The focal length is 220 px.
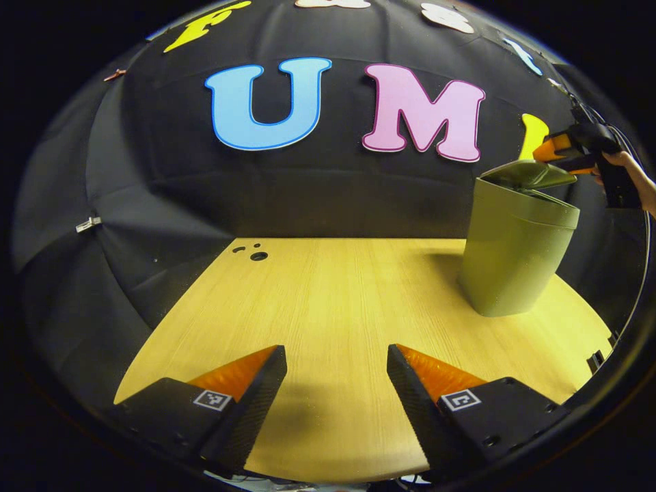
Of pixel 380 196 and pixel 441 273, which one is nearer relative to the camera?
pixel 441 273

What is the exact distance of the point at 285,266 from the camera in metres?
0.568

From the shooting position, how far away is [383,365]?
28.5cm

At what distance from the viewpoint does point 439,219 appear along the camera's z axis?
24.92 inches

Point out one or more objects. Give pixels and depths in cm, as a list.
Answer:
- olive-green bin (512,260): 27.3 cm
- wooden table (331,301): 44.3 cm

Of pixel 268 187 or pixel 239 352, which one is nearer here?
pixel 239 352

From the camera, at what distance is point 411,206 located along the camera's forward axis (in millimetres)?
614

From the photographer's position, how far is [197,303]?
41.8 centimetres

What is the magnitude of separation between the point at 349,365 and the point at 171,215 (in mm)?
727

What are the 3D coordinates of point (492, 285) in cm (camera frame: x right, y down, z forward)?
(31.3, 8.4, 32.5)

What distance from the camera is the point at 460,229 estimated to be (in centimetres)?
63.5

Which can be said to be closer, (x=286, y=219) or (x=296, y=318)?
(x=296, y=318)

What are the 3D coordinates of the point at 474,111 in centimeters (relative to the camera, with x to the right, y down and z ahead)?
(40.7, -43.8, 39.5)

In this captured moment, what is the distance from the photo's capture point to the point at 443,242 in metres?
0.692

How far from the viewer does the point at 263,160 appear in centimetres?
54.0

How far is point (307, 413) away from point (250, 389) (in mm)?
208

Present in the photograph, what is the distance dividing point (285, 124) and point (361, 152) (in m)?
0.216

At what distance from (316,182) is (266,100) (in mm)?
300
